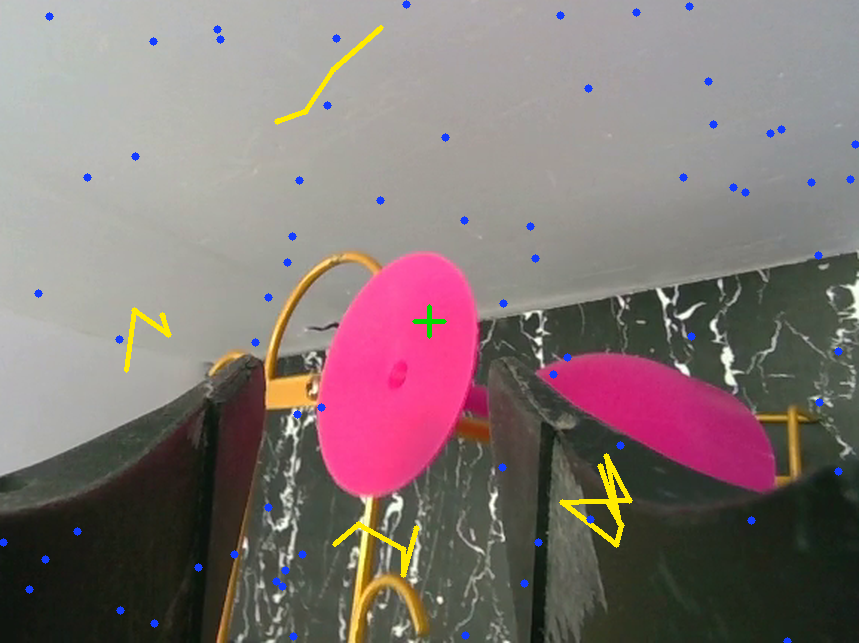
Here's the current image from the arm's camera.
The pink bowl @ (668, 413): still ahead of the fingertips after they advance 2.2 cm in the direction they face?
yes
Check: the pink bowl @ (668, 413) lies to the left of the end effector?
no
